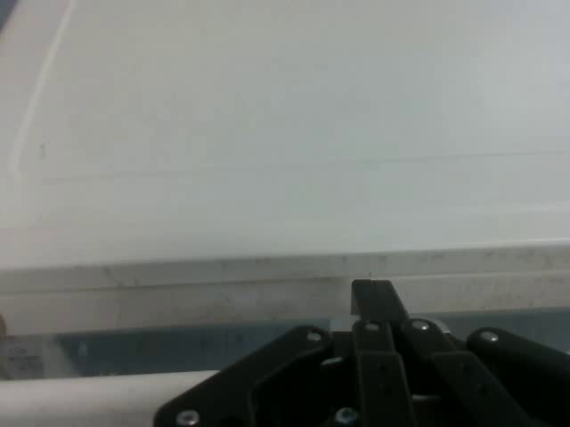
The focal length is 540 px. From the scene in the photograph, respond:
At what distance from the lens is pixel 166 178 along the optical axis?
0.225m

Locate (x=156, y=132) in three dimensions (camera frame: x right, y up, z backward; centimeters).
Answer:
(-5.8, 3.6, -24.3)

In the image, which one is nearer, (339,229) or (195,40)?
(339,229)

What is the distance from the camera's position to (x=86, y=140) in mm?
242

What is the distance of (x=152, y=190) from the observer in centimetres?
22.0

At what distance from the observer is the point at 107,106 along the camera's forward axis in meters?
0.257

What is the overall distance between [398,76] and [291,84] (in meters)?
0.051

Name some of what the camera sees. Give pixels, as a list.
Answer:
- pale handle (90,391)

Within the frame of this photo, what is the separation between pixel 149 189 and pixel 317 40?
0.126m

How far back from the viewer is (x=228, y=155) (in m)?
0.231

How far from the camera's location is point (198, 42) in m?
0.288

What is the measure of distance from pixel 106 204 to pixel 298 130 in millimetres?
87

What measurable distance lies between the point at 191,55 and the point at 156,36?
28mm

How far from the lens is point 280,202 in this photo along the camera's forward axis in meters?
0.212

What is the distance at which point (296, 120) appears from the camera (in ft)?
0.798

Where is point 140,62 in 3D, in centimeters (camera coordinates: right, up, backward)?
(-7.5, 7.7, -27.8)
